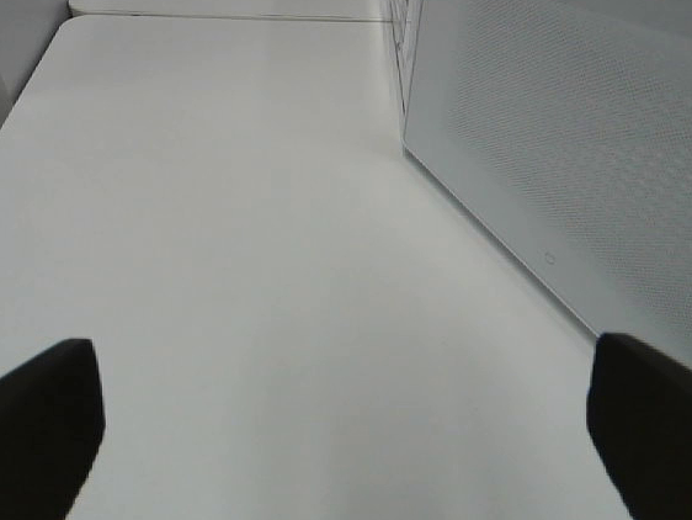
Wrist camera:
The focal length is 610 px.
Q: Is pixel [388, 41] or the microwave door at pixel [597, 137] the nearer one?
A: the microwave door at pixel [597, 137]
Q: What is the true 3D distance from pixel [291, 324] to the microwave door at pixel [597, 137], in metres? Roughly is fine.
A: 0.20 m
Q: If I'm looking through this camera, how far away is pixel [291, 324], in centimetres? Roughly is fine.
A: 37 cm
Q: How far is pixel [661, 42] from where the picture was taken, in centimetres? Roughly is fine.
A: 26 cm
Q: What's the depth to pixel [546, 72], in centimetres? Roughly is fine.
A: 32 cm
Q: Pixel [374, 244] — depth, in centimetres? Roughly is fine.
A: 41 cm
